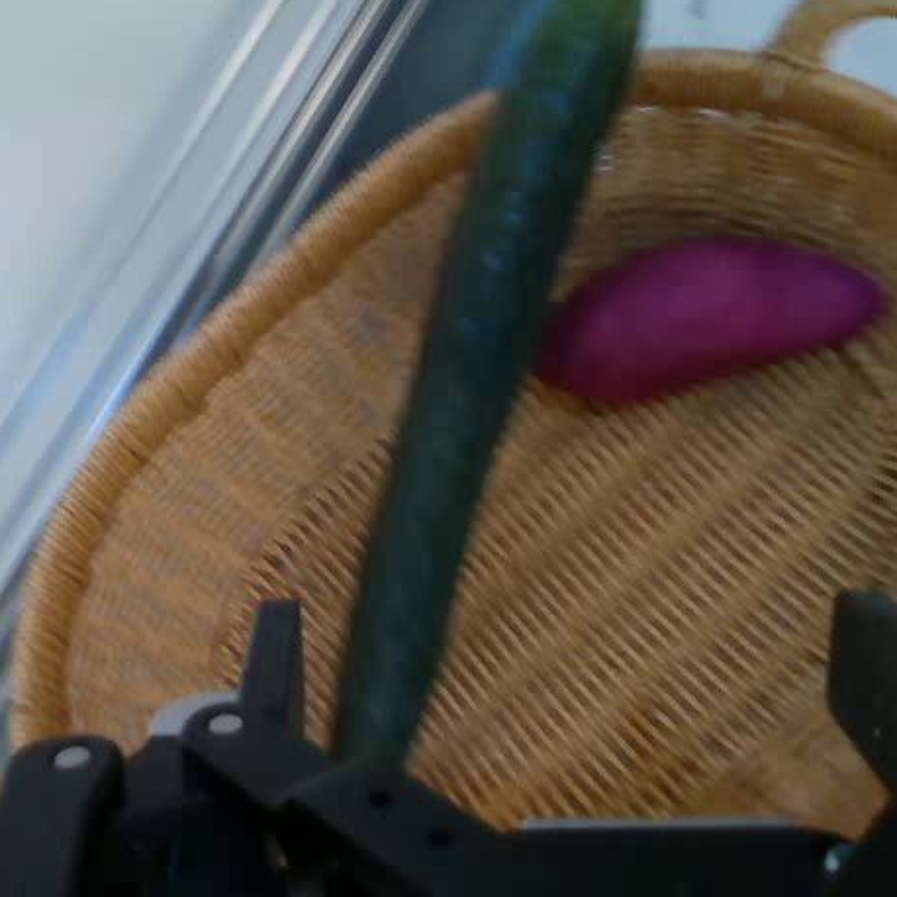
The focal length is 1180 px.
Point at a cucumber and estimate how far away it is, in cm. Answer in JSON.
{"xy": [476, 349], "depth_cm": 38.5}
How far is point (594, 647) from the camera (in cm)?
40.8
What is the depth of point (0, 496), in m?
0.537
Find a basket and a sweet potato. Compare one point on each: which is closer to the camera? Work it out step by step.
Basket: pixel (106, 525), depth ≈ 43.3 cm
Sweet potato: pixel (711, 318), depth ≈ 38.9 cm
Depths: 38.9 < 43.3
Closer: sweet potato
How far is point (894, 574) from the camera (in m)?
0.383
